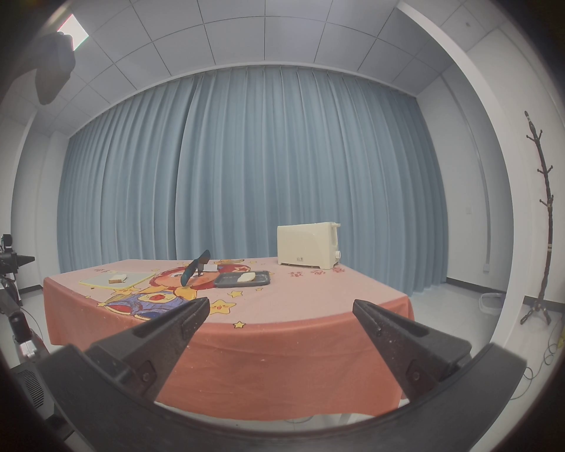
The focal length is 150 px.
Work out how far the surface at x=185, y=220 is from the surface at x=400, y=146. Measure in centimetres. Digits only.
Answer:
238.4
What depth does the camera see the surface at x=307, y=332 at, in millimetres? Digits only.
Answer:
203
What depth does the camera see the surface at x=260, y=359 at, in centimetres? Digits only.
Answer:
18.9
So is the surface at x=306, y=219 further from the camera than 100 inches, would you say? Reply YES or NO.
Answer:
NO.
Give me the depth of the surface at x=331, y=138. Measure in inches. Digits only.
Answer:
53.1
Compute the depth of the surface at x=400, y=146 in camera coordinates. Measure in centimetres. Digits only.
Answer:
138.7
